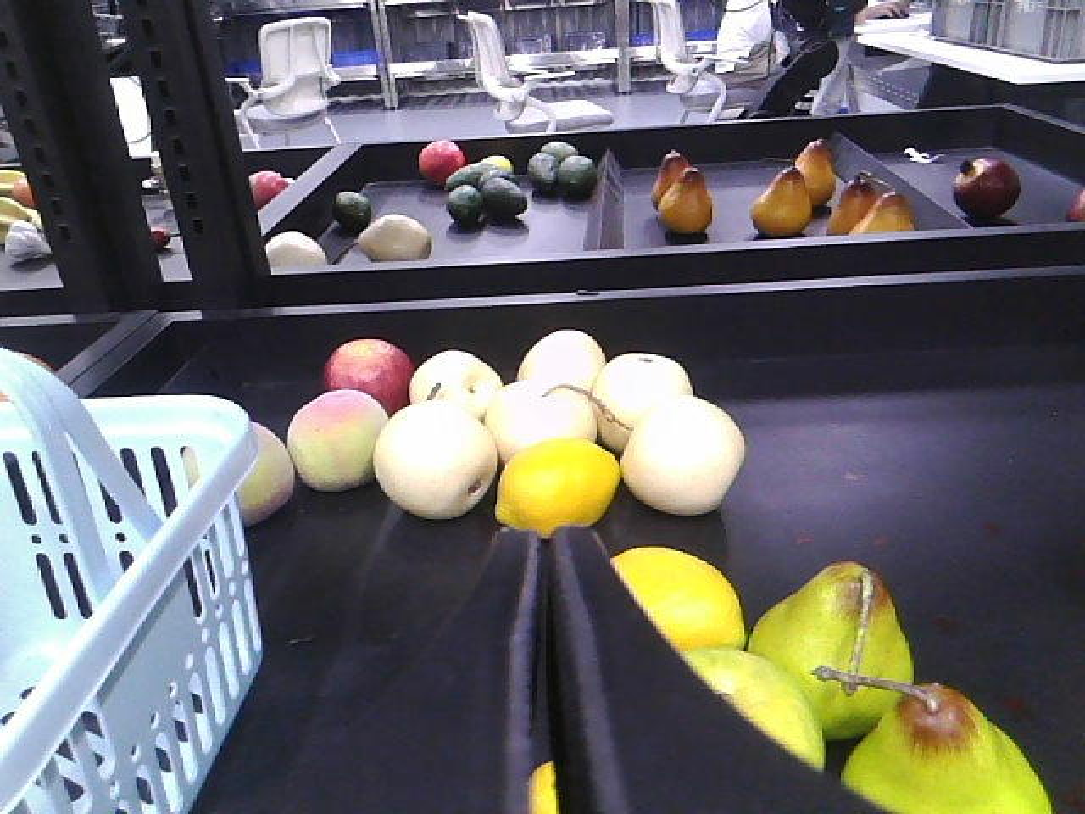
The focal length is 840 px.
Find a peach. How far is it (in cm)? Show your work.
Position in the image: (333, 431)
Edge pixels: (337, 390), (337, 490)
Size in the image = 490 - 390 = 100 px
Real size ≈ 7.7 cm
Depth = focal length × real size / size in the image = 840 × 7.7 / 100 = 64.7 cm
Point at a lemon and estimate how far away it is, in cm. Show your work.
Position in the image: (560, 482)
Edge pixels: (503, 470), (611, 501)
Size in the image = √((611 - 503)² + (501 - 470)²) = 112 px
Real size ≈ 7.5 cm
Depth = focal length × real size / size in the image = 840 × 7.5 / 112 = 56.2 cm
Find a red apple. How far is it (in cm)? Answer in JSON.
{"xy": [985, 185], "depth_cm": 108.4}
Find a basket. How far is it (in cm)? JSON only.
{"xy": [129, 631], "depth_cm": 30.5}
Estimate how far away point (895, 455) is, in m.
0.64
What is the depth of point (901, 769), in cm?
32.2
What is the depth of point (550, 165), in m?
1.41
